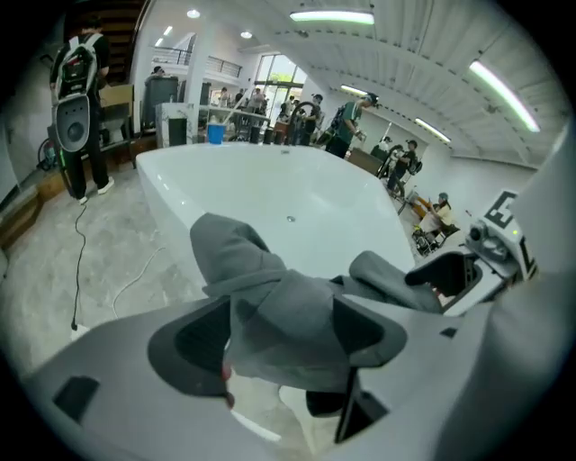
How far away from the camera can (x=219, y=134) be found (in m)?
0.41

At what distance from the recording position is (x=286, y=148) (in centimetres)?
77.2

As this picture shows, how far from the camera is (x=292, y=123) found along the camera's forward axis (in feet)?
2.36

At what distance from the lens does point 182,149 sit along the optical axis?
34.1 cm

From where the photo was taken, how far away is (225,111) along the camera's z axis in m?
1.82

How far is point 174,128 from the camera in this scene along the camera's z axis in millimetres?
1250

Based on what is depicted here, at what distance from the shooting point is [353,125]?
1637 millimetres

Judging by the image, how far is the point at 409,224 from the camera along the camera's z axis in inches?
86.78
